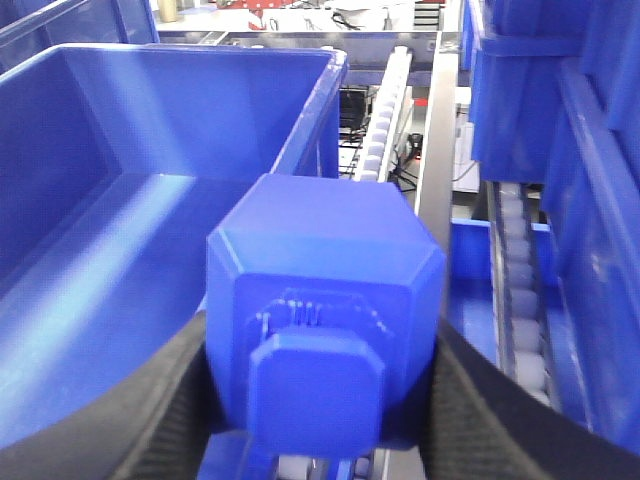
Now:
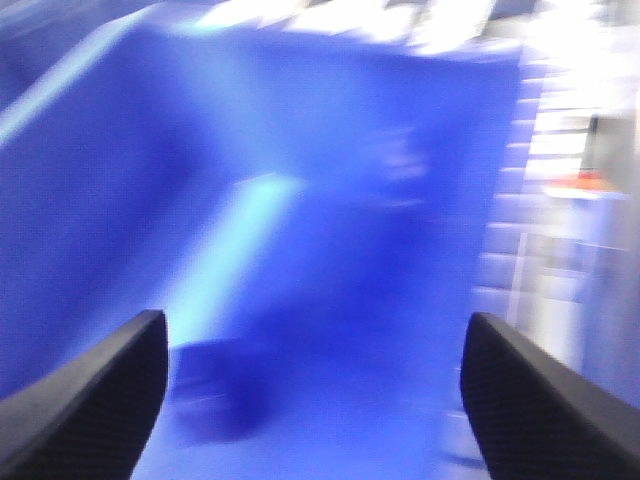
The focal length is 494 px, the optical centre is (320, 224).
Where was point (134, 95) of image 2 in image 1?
[64, 99]
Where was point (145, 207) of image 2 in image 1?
[70, 191]
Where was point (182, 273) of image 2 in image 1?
[102, 237]
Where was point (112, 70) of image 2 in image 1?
[48, 76]
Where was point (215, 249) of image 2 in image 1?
[130, 220]
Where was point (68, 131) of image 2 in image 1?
[12, 113]
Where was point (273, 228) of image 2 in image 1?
[179, 203]
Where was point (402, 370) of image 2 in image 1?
hidden
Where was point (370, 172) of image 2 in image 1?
[252, 151]
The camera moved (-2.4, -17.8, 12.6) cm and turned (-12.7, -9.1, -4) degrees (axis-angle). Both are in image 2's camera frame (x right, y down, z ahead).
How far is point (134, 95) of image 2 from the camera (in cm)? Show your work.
In image 1: (64, 99)
Lens distortion: small
Without the rotation = (64, 99) rotated by (12.7, 9.1, 4) degrees = (153, -29)
Parallax in y = -29 - 95 = -124 px
Pixels from centre = -29 - 224 = -253 px
Depth = (focal length × move down - pixels from centre × move ahead) / parallax = (494 × (-17.8) - (-253) × 12.6) / (-124) = (-8793.2 - (-3187.8)) / (-124) = -5605.4 / (-124) = 45.2 cm
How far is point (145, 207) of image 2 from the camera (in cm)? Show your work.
In image 1: (70, 191)
Lens distortion: small
Without the rotation = (70, 191) rotated by (12.7, 9.1, 4) degrees = (160, 69)
Parallax in y = 69 - 207 = -138 px
Pixels from centre = 69 - 224 = -155 px
Depth = (focal length × move down - pixels from centre × move ahead) / parallax = (494 × (-17.8) - (-155) × 12.6) / (-138) = (-8793.2 - (-1953)) / (-138) = -6840.2 / (-138) = 49.6 cm
